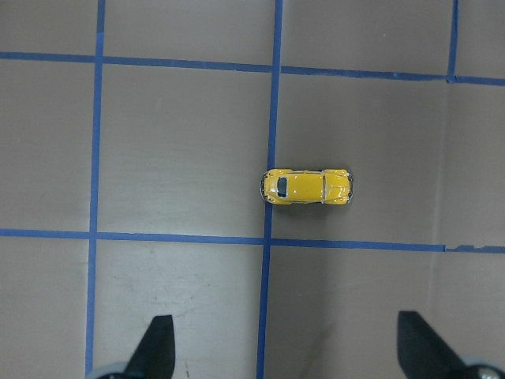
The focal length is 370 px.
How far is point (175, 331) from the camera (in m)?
0.516
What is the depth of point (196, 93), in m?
0.501
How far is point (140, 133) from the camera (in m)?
0.501
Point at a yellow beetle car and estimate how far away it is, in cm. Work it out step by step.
Position in the image: (285, 185)
Edge pixels: (260, 187), (352, 187)
Apparent span = 352 − 260 = 92 px
Actual span ≈ 12.3 cm
Distance = focal length × actual span / apparent span = 370 × 12.3 / 92 = 49.5 cm
